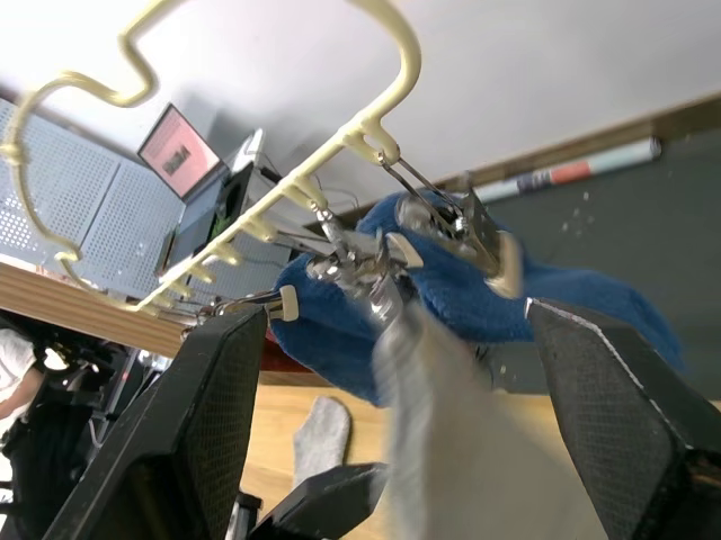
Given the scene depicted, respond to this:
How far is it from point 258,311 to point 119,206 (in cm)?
179.2

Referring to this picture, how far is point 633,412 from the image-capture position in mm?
66

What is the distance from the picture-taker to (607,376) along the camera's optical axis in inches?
2.87

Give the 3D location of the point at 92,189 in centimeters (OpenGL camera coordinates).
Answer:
(-98.9, 29.1, -159.6)

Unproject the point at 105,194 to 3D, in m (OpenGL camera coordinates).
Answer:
(-0.954, 0.278, -1.616)

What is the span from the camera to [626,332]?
0.257 feet

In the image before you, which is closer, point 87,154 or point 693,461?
point 693,461

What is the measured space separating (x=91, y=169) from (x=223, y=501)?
6.075 feet

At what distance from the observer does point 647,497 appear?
0.209ft

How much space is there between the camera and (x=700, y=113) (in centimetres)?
91.0

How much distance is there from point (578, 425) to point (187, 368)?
2.87 inches

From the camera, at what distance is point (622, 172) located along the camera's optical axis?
1037 millimetres

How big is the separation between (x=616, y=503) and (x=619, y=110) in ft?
3.67

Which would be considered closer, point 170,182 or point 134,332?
point 134,332

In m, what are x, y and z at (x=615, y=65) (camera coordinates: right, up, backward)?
(0.517, 0.413, -0.879)

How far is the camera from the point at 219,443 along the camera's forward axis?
0.238 feet

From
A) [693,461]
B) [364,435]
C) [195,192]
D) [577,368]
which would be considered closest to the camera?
[693,461]

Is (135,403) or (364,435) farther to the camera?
(364,435)

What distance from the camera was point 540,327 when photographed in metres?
0.10

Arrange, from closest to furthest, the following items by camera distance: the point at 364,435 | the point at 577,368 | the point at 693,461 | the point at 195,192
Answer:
the point at 693,461 → the point at 577,368 → the point at 364,435 → the point at 195,192

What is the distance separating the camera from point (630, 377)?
2.65 inches

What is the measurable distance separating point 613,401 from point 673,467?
14mm

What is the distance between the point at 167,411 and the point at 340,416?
1.433 feet
